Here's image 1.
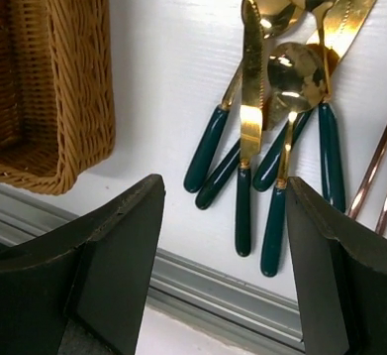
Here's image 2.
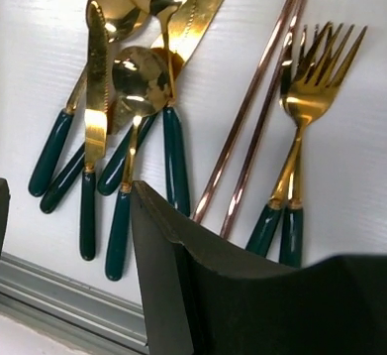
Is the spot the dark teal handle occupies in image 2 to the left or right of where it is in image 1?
left

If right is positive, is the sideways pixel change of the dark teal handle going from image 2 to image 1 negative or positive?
positive

